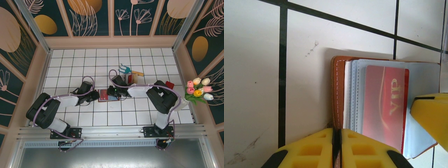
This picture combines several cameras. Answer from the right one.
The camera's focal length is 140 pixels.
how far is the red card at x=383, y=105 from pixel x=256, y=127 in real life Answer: Best guess: 86 millimeters.
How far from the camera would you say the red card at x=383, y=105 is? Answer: It's 107 millimeters away.
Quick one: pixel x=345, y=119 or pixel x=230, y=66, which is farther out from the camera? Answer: Pixel x=345, y=119, by depth.
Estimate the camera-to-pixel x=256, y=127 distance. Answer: Roughly 72 millimeters from the viewpoint.
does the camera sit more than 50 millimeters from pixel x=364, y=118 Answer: Yep
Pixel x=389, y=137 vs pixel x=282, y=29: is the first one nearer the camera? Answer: Nope
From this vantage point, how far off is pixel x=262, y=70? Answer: Depth: 72 millimeters.
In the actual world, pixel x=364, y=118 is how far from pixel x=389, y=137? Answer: I get 35 millimeters.
